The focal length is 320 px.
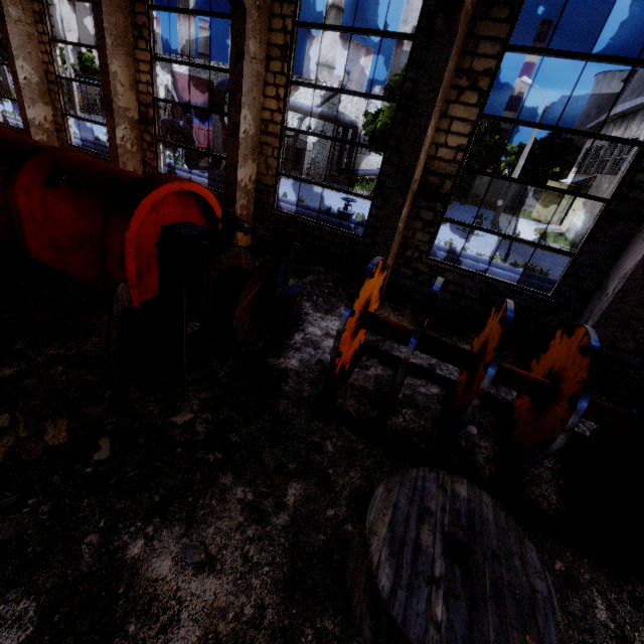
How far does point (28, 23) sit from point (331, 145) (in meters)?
24.2

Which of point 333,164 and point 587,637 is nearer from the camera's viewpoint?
point 587,637

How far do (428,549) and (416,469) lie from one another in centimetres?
77

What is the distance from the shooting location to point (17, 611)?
2457mm

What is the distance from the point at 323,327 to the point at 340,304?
120 centimetres

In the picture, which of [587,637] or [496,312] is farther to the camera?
[496,312]

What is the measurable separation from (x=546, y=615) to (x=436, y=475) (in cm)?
122

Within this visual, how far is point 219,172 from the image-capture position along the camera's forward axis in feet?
54.6

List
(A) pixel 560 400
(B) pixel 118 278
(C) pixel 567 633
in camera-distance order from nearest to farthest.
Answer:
(C) pixel 567 633 < (A) pixel 560 400 < (B) pixel 118 278

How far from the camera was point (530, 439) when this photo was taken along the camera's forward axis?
4.14m

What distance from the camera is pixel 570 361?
3961 millimetres

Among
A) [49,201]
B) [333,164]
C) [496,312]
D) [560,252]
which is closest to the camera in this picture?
[496,312]

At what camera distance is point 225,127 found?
24.2 meters

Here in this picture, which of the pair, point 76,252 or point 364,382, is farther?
point 76,252

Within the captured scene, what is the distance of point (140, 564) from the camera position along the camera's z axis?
2844 mm

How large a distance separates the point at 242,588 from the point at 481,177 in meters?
49.0

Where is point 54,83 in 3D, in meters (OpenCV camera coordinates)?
(-9.08, -8.12, 10.95)

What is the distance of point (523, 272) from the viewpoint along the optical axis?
428 inches

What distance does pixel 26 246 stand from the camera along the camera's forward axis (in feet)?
22.1

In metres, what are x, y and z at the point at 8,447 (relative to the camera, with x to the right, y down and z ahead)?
(-3.26, 1.30, 3.35)

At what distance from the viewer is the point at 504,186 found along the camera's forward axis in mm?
40906

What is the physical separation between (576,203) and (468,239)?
18.5m

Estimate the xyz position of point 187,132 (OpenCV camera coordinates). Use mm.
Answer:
(-6300, -8896, 15102)
